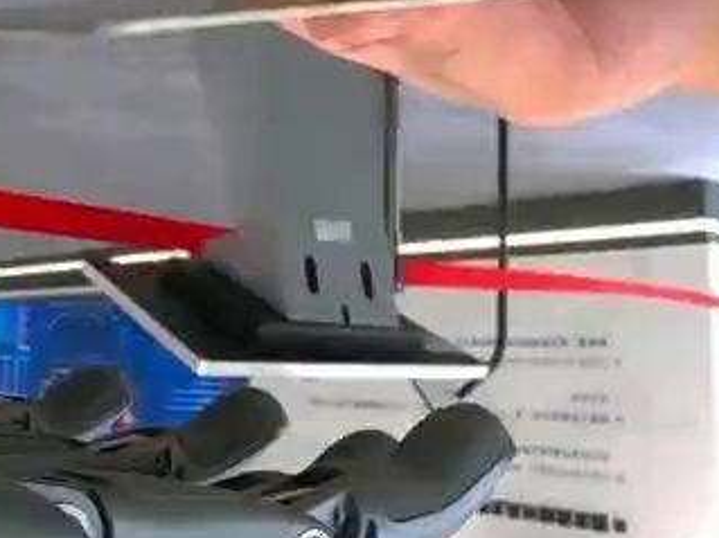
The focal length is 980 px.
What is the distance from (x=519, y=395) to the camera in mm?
5533

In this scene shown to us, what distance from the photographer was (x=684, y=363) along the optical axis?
5007 millimetres

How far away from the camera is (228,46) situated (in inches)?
52.07

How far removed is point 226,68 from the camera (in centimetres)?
132.9

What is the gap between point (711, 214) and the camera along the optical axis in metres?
5.091

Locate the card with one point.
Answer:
(280, 3)

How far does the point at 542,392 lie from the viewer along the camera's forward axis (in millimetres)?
5444

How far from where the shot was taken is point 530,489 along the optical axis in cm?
543.4

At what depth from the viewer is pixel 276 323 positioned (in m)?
1.181
